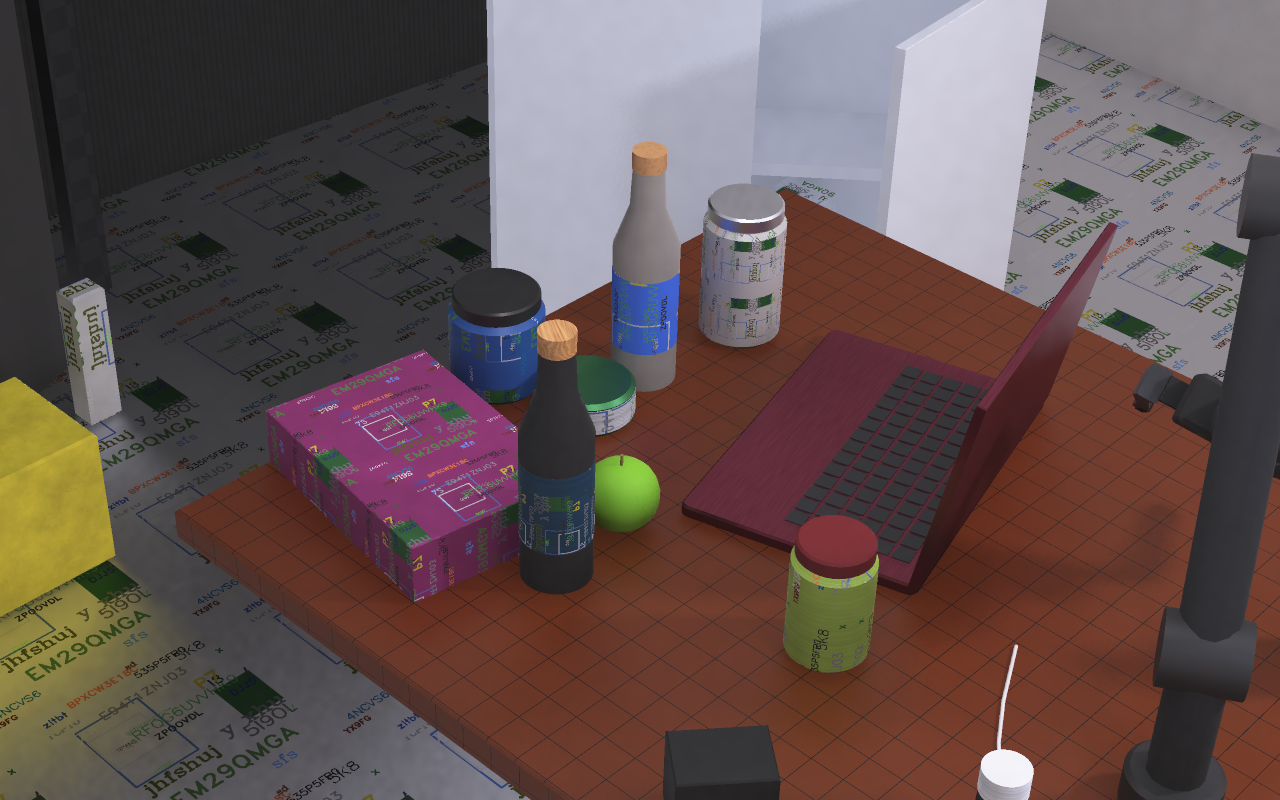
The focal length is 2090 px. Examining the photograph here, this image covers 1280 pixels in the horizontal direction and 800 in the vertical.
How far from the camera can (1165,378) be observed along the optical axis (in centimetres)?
161.9

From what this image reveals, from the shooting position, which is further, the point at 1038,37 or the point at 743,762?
the point at 1038,37

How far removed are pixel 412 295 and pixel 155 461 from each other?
0.587 m

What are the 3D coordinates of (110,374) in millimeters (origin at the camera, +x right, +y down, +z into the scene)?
(-803, -39, 3167)

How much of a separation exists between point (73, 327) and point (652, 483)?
1.633m

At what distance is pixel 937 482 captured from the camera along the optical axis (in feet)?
5.813

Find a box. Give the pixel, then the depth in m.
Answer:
(406, 470), 1.694 m

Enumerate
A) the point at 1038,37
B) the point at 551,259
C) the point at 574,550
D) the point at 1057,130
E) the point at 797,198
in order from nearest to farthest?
the point at 574,550
the point at 797,198
the point at 1038,37
the point at 551,259
the point at 1057,130

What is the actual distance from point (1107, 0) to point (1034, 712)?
299.4 centimetres

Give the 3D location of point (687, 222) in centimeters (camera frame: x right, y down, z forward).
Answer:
(6.1, -22.9, 269.2)

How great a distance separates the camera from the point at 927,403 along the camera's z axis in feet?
6.119

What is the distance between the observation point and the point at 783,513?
173.1 centimetres

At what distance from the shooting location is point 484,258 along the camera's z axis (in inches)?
142.41

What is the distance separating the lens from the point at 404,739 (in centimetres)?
265.5

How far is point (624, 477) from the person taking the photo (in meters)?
1.691

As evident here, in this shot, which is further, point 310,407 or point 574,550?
point 310,407

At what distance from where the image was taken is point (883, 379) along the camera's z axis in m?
1.896

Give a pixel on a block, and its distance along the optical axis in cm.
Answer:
(720,764), 142.2 cm

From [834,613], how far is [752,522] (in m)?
0.188
